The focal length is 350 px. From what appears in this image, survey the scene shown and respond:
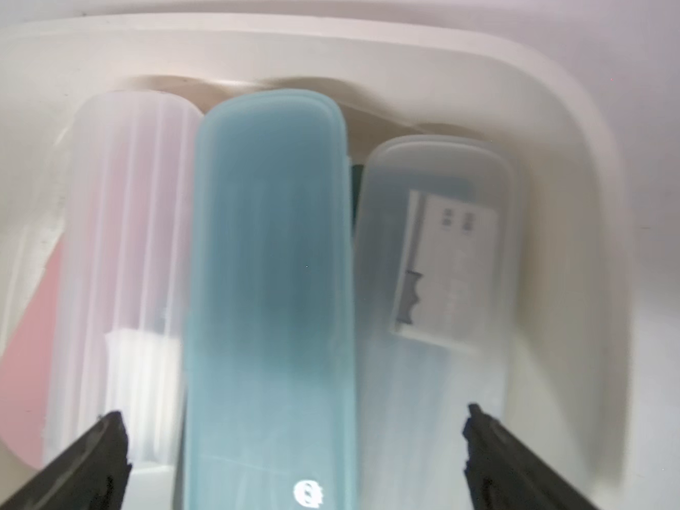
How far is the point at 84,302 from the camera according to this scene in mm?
165

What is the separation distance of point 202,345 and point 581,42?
25.9 centimetres

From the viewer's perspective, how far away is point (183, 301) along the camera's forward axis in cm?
16.7

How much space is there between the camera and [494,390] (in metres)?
0.178

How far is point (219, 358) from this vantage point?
6.09 inches

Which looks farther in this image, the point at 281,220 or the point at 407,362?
the point at 407,362

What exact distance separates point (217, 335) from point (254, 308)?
21 millimetres

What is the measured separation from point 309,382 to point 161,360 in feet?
0.248

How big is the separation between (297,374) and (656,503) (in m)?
0.190

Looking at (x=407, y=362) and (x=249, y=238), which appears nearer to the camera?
(x=249, y=238)

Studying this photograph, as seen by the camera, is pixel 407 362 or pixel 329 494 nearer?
pixel 329 494

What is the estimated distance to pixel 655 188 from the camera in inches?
8.24

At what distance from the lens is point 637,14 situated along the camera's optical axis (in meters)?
0.214

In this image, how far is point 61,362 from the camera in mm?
164

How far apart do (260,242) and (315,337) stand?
0.047m

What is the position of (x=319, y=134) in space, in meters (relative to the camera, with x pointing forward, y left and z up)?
(0.156, 0.010, 0.051)

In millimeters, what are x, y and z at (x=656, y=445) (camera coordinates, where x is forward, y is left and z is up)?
(204, -155, -88)

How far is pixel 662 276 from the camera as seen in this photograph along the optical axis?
20.7 centimetres

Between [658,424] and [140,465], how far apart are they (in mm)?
258

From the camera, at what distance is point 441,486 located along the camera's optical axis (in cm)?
17.6

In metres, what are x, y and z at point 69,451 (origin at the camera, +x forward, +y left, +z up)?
(0.075, 0.064, -0.043)
